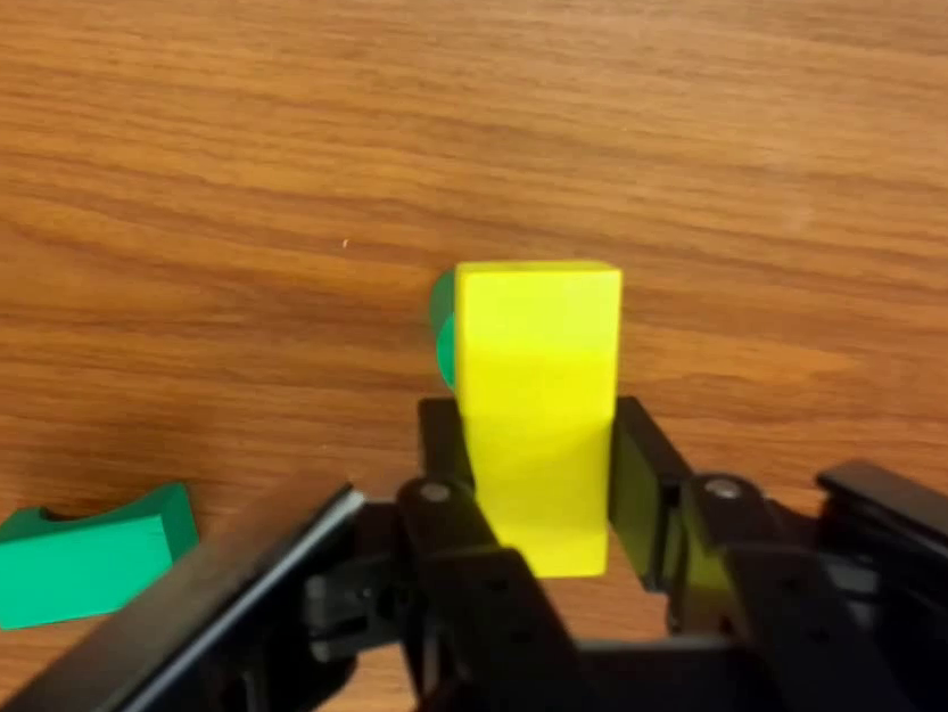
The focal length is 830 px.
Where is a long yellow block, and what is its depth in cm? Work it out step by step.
Pixel: (538, 350)
Opposite edges: (461, 415), (613, 421)
Span in the image = sqrt((613 - 461)^2 + (421 - 415)^2) = 152 px
Physical span: about 2.9 cm
Distance from the camera = focal length * physical span / span in the image = 830 * 2.9 / 152 = 15.8 cm
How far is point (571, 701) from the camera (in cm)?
7.7
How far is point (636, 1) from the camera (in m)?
0.251
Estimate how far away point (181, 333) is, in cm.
27.4
